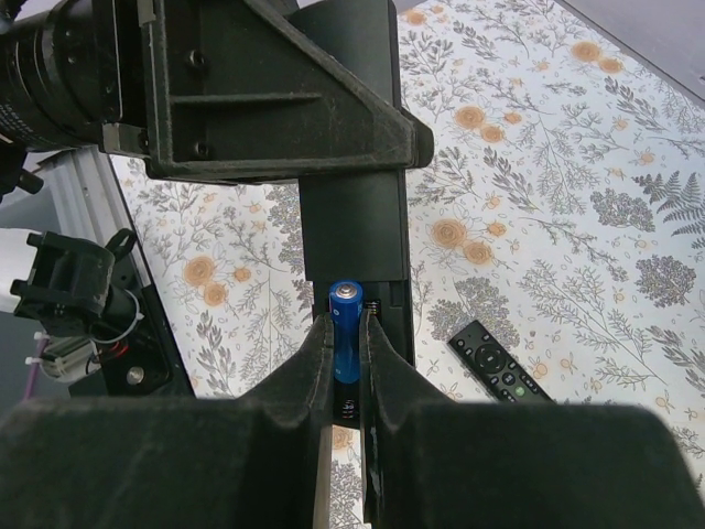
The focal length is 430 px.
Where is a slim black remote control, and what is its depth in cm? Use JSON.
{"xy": [474, 344], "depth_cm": 43.5}
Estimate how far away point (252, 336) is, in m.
0.482
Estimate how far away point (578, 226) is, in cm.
49.0
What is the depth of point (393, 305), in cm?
14.9
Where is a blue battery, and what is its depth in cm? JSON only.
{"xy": [346, 292], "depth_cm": 13.4}
